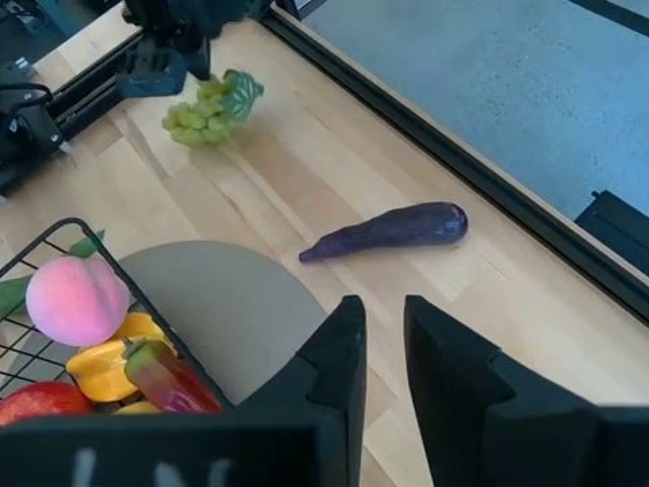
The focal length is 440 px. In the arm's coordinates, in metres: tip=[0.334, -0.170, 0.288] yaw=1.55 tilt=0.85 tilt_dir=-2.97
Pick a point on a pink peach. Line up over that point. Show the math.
Pink peach: at (76, 291)
Spot straight below the gripper: (427, 416)
Gap right in the picture ≈ -0.266 m
Gap up in the picture ≈ 0.088 m
Picture right, in the arm's axes = (cos(yaw), sin(yaw)) = (cos(1.55), sin(1.55)) = (0.021, 1.000)
Picture up, in the arm's axes = (-sin(yaw), cos(yaw)) = (-1.000, 0.021)
Move = gap right × picture right + gap up × picture up = -0.266 × (0.021, 1.000) + 0.088 × (-1.000, 0.021) = (-0.094, -0.264) m
New position = tip + move = (0.334, -0.170) + (-0.094, -0.264) = (0.240, -0.434) m
Length of the move = √((-0.094)² + (-0.264)²) = 0.280 m
Already lined up (within 0.02 m)? 0.280 ≥ 0.02, so no
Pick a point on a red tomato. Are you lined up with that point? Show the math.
Red tomato: at (46, 398)
Spot straight below the gripper: (427, 416)
Gap right in the picture ≈ -0.315 m
Gap up in the picture ≈ 0.013 m
Picture right, in the arm's axes = (cos(yaw), sin(yaw)) = (cos(1.55), sin(1.55)) = (0.021, 1.000)
Picture up, in the arm's axes = (-sin(yaw), cos(yaw)) = (-1.000, 0.021)
Move = gap right × picture right + gap up × picture up = -0.315 × (0.021, 1.000) + 0.013 × (-1.000, 0.021) = (-0.020, -0.315) m
New position = tip + move = (0.334, -0.170) + (-0.020, -0.315) = (0.314, -0.485) m
Length of the move = √((-0.020)² + (-0.315)²) = 0.316 m
Lined up (within 0.02 m)? 0.316 ≥ 0.02, so no
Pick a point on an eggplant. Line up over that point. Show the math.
Eggplant: at (427, 223)
Spot straight below the gripper: (427, 416)
Gap right in the picture ≈ 0.017 m
Gap up in the picture ≈ 0.163 m
Picture right, in the arm's axes = (cos(yaw), sin(yaw)) = (cos(1.55), sin(1.55)) = (0.021, 1.000)
Picture up, in the arm's axes = (-sin(yaw), cos(yaw)) = (-1.000, 0.021)
Move = gap right × picture right + gap up × picture up = 0.017 × (0.021, 1.000) + 0.163 × (-1.000, 0.021) = (-0.163, 0.020) m
New position = tip + move = (0.334, -0.170) + (-0.163, 0.020) = (0.171, -0.150) m
Length of the move = √((-0.163)² + 0.020²) = 0.164 m
Already lined up (within 0.02 m)? 0.164 ≥ 0.02, so no
